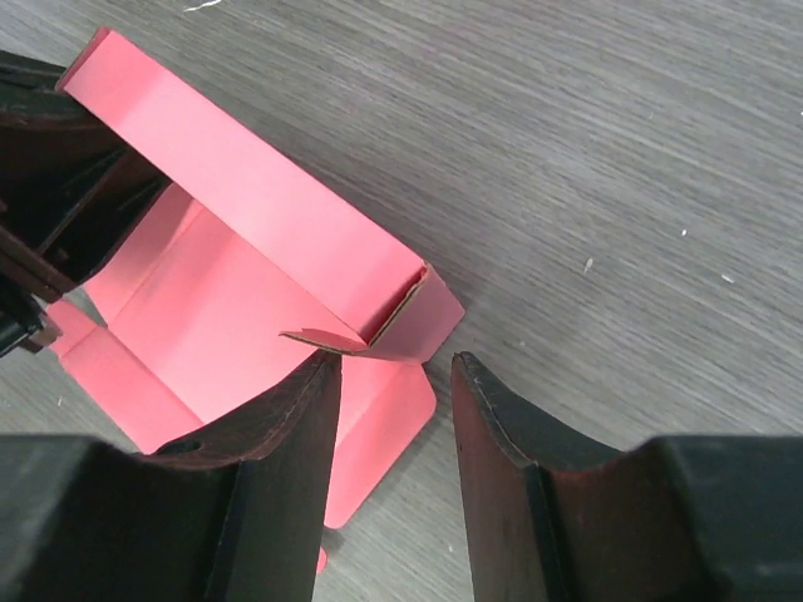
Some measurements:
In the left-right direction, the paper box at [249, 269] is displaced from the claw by 63 millimeters left.
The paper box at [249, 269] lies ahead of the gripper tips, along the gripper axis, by 62 millimeters.
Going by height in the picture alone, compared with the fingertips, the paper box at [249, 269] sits higher.
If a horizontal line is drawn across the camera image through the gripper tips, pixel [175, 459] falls below it.
